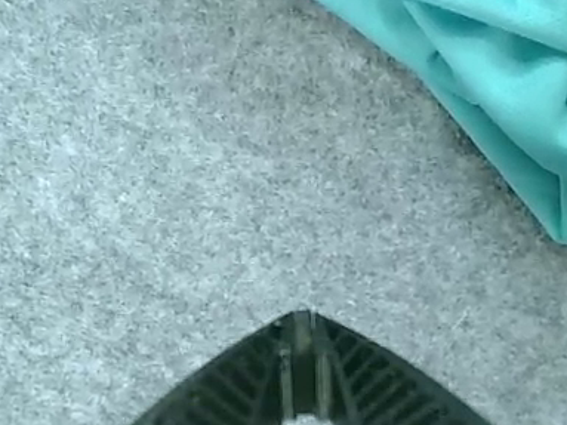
(1) Between the teal shirt at pixel column 532, row 9 and point column 21, row 83, which is at greater depth?
a) the teal shirt at pixel column 532, row 9
b) point column 21, row 83
Solution: b)
(2) Along the viewing direction, how far away is point column 510, row 165?
a) 12.8 centimeters
b) 19.9 centimeters
Solution: b)
(3) How far into the scene is point column 85, row 276, counting from the camera?
a) 5.8 centimeters
b) 11.8 centimeters
c) 24.0 centimeters
d) 2.8 centimeters
Solution: c)
